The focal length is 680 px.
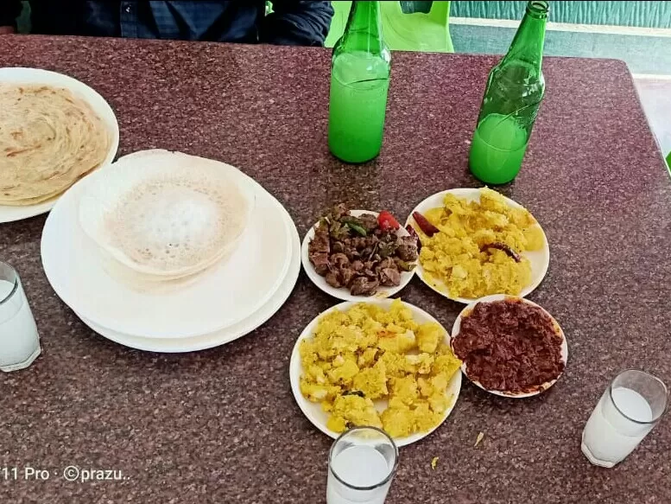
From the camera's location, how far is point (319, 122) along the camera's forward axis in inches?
54.2

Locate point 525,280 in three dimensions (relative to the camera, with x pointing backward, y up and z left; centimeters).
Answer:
(-110, -5, -30)

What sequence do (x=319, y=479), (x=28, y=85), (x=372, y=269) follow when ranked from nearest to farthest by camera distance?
1. (x=319, y=479)
2. (x=372, y=269)
3. (x=28, y=85)

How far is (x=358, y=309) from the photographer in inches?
40.4

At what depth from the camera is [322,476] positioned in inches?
34.8

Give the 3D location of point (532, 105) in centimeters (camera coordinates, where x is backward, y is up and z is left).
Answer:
(-120, 26, -35)

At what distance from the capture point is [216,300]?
101 centimetres

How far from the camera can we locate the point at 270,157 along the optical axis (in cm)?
130

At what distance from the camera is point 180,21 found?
1683 millimetres

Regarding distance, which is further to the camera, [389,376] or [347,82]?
[347,82]

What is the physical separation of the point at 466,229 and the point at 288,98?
19.6 inches

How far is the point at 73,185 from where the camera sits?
1132mm

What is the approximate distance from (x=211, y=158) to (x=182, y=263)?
1.11ft

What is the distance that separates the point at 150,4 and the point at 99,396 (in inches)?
41.2

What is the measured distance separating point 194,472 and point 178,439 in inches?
2.1

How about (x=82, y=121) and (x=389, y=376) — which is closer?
(x=389, y=376)

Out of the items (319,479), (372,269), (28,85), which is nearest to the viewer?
(319,479)

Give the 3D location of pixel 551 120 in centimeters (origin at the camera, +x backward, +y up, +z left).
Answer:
(-143, 27, -45)

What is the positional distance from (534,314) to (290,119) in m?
0.64

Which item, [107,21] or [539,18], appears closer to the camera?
[539,18]

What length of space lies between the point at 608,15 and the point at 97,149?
257 centimetres

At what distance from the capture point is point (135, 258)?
1016 millimetres

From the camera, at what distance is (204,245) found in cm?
104
